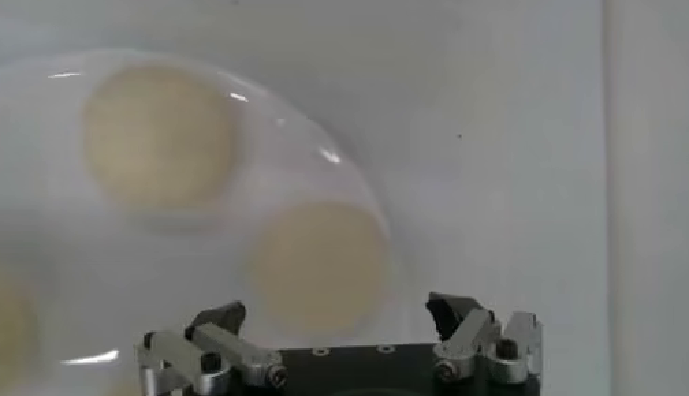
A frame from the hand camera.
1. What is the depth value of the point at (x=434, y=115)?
36.0 centimetres
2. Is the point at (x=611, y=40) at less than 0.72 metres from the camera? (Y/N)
Y
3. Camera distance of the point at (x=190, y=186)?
26.9 centimetres
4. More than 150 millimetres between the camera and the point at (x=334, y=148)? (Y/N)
Y
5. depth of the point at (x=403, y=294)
32.3 centimetres
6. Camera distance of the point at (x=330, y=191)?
30.6 centimetres
